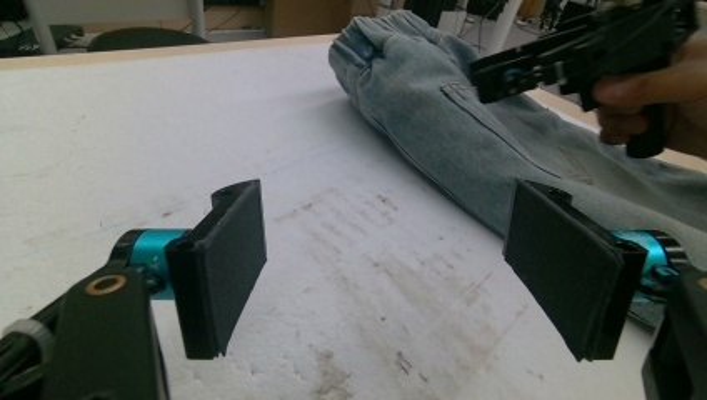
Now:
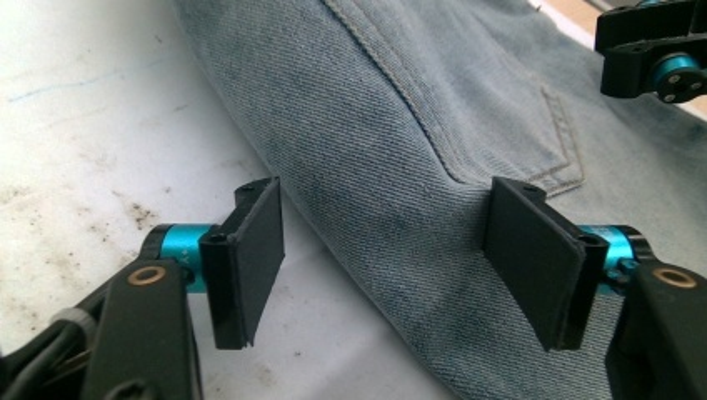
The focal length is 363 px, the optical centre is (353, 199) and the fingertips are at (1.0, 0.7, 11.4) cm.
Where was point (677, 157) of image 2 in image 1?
[652, 182]
